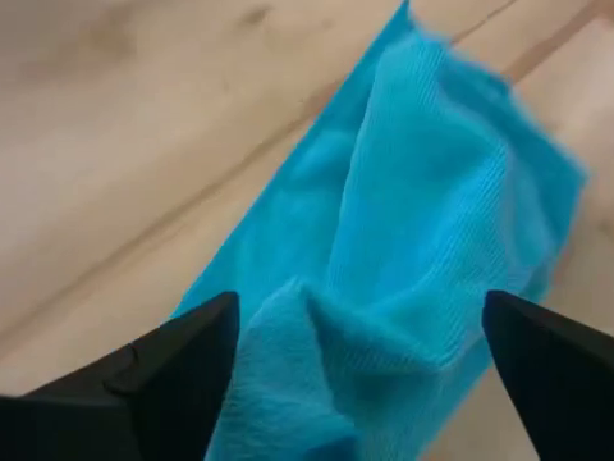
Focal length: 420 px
Which is closer to the camera if you compare point (33, 238) and point (507, 217)?
=> Point (507, 217)
Which one is less deep in the scene, point (296, 131) or point (381, 126)?
=> Point (381, 126)
Find the distance between point (81, 144) and the camera. Use centimeters.
=> 20 cm
How far does the camera sit from point (273, 147) (centimeters)?
=> 21 cm
What's the distance from my viewpoint to point (58, 261) (centimeters)?
=> 18 cm
Please estimate how far point (81, 144) lies from point (381, 126). Use centimeters.
=> 14 cm
